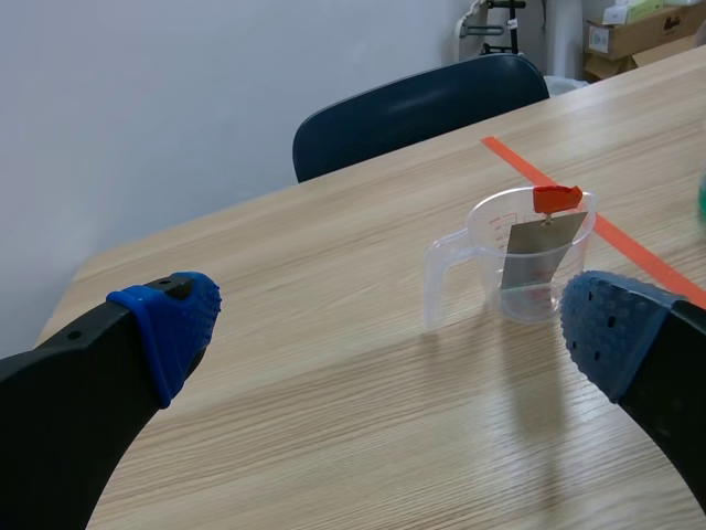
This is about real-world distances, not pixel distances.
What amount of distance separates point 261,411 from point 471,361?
0.586 ft

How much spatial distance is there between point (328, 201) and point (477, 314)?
31.4 centimetres

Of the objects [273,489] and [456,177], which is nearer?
[273,489]

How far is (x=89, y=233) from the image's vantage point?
26.99 inches

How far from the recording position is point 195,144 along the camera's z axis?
84.8 cm

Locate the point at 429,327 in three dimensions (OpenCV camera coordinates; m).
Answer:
(0.064, 0.047, 0.381)

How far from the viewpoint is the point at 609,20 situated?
1982 mm

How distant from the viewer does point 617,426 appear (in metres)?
0.278

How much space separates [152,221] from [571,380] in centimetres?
72.1

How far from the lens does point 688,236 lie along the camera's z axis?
15.24 inches

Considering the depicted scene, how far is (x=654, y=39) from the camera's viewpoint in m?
2.006

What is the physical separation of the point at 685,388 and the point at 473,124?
0.679 m

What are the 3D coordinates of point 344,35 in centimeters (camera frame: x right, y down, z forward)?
(-3.1, -62.5, 113.2)

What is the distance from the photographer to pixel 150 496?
0.329 metres

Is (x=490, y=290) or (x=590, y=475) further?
(x=490, y=290)

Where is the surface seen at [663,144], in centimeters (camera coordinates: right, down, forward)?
(36.5, -15.5, 51.1)

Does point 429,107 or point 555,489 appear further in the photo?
point 429,107

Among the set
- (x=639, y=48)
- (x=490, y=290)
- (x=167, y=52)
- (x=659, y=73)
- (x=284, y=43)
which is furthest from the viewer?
(x=639, y=48)

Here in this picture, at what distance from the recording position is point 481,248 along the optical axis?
317mm

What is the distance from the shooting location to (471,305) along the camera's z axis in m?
0.394

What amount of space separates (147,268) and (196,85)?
1.405ft

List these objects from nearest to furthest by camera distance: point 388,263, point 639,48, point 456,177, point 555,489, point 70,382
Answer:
point 70,382 < point 555,489 < point 388,263 < point 456,177 < point 639,48

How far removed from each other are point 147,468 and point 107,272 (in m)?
0.383
